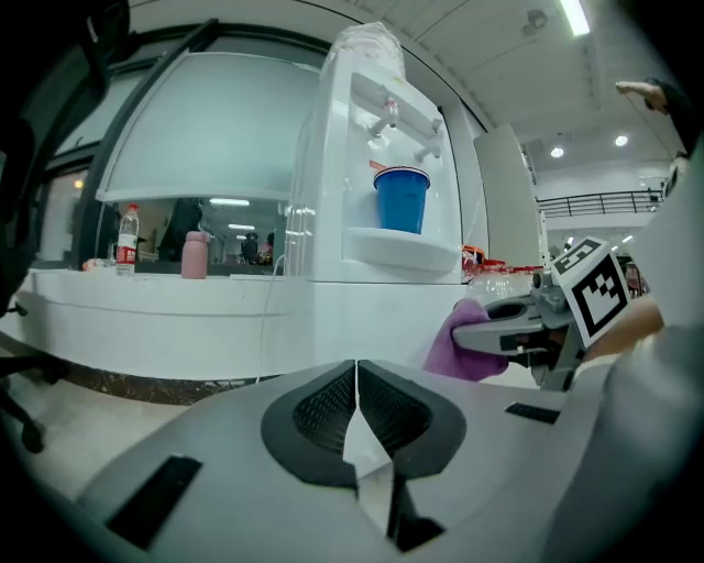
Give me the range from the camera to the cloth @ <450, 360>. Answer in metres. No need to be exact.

0.18 m

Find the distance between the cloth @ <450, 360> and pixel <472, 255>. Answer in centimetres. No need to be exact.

127 cm

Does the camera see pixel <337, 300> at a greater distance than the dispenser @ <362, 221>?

no

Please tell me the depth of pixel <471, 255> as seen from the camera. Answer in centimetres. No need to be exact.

111 cm

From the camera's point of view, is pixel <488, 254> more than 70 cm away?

yes

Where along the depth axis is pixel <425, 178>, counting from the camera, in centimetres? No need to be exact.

17 cm

